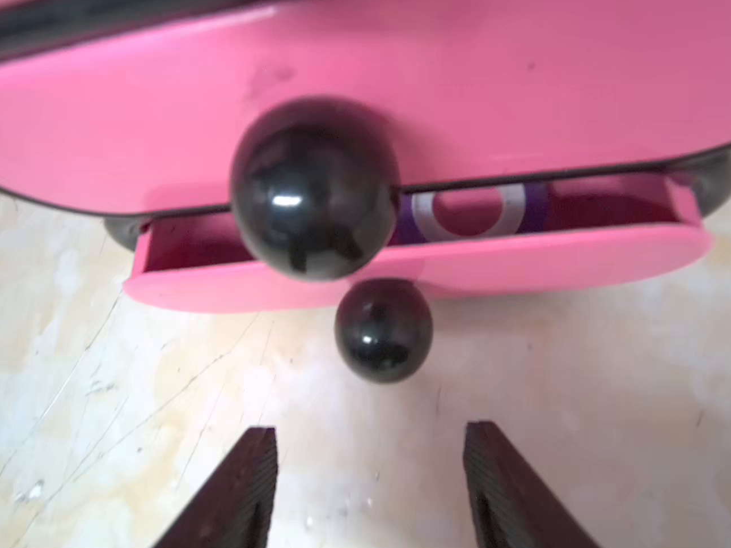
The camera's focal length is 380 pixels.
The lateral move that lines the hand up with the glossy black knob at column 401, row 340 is one centimetre to the right.
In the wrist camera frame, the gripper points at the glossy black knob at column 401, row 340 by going up.
